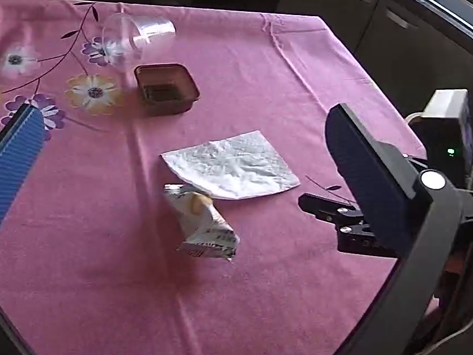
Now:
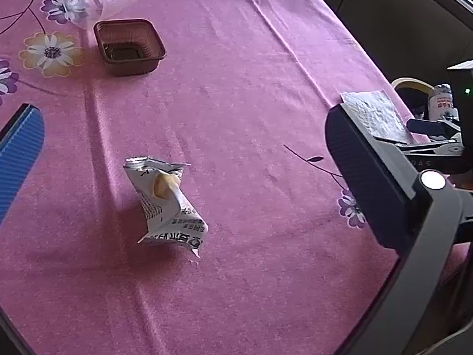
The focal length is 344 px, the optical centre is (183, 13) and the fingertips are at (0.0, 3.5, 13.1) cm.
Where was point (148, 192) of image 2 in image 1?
[185, 211]
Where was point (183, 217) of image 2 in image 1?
[216, 227]
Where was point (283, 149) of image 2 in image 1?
[305, 180]
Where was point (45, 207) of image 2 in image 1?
[94, 230]
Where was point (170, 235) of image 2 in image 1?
[205, 245]
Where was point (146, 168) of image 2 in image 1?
[183, 192]
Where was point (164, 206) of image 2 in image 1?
[199, 222]
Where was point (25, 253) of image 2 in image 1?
[75, 270]
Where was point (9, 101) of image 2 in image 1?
[57, 136]
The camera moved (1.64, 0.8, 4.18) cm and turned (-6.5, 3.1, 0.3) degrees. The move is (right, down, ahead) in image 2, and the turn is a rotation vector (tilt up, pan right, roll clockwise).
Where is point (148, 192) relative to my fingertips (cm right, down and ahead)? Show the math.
In image 1: (185, 211)
Lens distortion: too large to triangulate
Depth by eye ≈ 22.5 cm
Right of the camera ≈ -2.5 cm
Down from the camera ≈ 13.0 cm
From the fingertips = (right, down, depth) − fingertips = (-2.5, 13.0, 22.5) − (0.0, 3.5, 13.1) = (-2.5, 9.5, 9.4) cm
Is that point where the fingertips would close? no
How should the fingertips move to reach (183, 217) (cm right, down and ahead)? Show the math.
In image 1: (216, 227)
Lens distortion: too large to triangulate
Depth by eye ≈ 20.5 cm
Right of the camera ≈ 0.0 cm
Down from the camera ≈ 13.9 cm
From the fingertips = (right, down, depth) − fingertips = (0.0, 13.9, 20.5) − (0.0, 3.5, 13.1) = (0.0, 10.4, 7.4) cm
Is that point where the fingertips would close? no
